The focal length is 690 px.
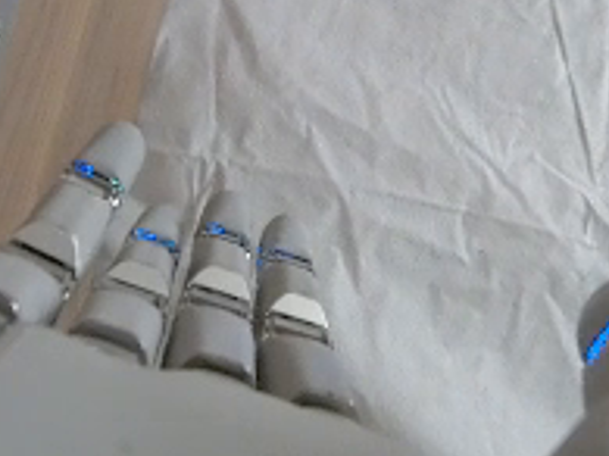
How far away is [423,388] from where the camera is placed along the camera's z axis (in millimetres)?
495

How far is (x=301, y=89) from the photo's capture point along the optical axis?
1.669ft

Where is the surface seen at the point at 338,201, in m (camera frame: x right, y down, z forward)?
(0.025, -0.018, 0.499)

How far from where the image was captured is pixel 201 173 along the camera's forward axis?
50.0 cm

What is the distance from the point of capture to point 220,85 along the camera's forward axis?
0.507 metres

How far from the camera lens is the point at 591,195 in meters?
0.517

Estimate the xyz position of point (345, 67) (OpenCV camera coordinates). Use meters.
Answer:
(0.031, -0.112, 0.514)

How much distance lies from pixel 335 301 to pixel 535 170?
0.581 feet

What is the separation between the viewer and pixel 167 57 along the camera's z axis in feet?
1.679

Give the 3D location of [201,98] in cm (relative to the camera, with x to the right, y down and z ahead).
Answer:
(-7.5, -8.8, 50.7)

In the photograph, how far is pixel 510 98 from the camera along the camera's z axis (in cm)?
52.1

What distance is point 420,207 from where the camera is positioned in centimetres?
50.4

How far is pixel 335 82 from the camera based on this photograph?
0.512 m
